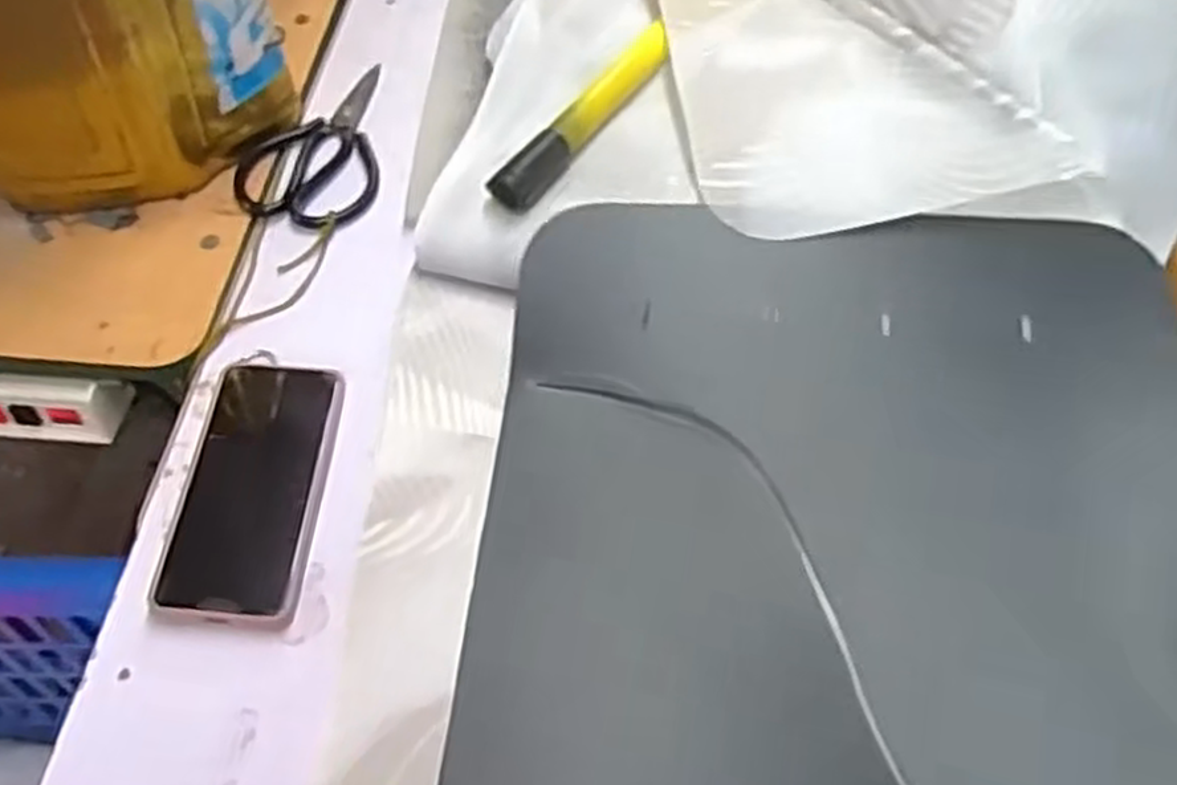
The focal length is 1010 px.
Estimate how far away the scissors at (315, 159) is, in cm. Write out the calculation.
Edge pixels: (232, 176), (379, 79)
True span across the view ≈ 13.5 cm
Span in pixels = sqrt((379 - 232)^2 + (176 - 79)^2) = 176 px
Depth = focal length * true span / span in pixels = 1010 * 13.5 / 176 = 77.5 cm
